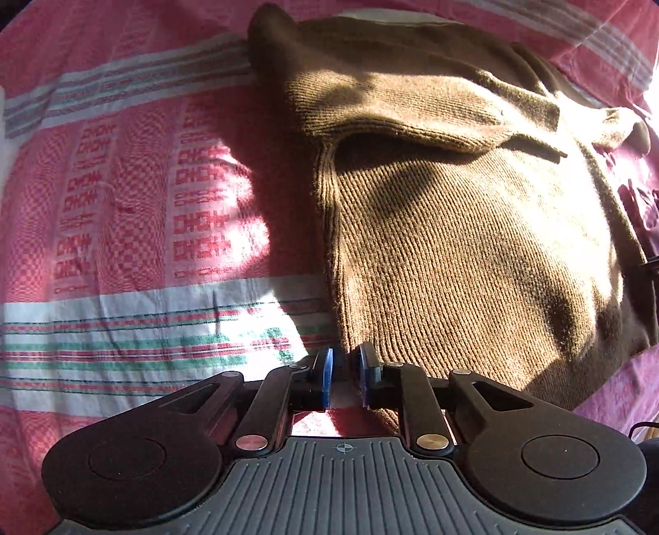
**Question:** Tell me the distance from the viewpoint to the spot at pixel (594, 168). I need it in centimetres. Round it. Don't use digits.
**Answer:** twenty-four centimetres

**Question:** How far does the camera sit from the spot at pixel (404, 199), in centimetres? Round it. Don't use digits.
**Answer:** nineteen centimetres

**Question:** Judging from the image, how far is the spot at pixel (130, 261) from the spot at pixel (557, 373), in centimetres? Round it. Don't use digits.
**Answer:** thirty centimetres

